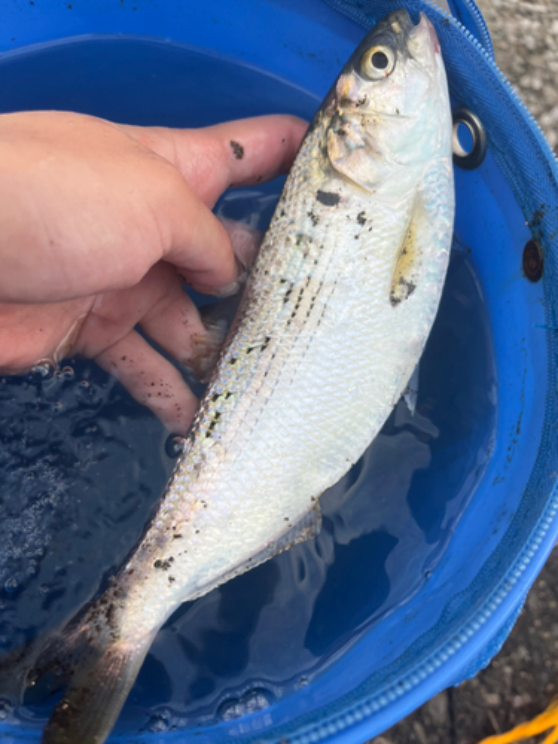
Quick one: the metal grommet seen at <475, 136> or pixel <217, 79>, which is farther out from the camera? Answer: Pixel <217, 79>.
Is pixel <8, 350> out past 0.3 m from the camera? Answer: No.
